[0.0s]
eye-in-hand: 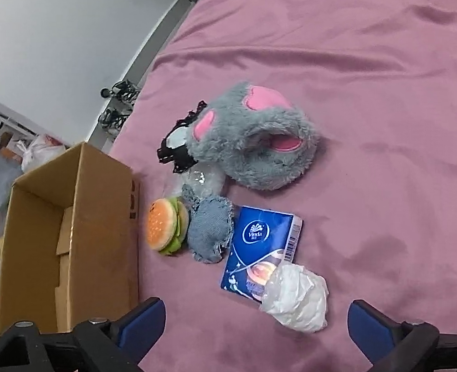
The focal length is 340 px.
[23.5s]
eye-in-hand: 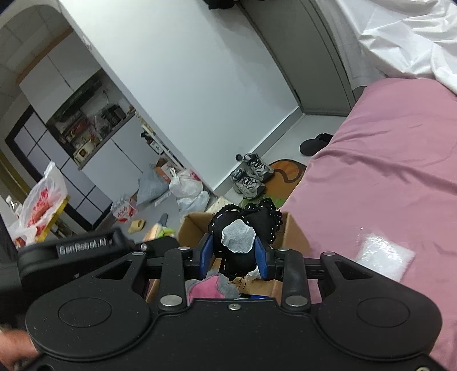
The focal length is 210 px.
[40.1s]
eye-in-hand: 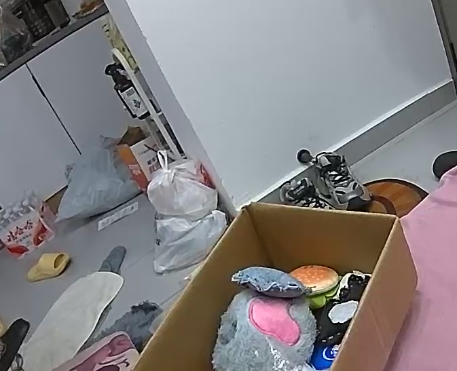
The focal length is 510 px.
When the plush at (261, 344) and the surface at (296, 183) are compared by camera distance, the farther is the surface at (296, 183).
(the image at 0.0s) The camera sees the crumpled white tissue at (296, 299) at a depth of 20.3 cm.
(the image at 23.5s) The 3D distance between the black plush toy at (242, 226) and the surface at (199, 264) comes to 4.6 cm.
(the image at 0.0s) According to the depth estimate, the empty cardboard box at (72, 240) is 27.0 cm from the camera.
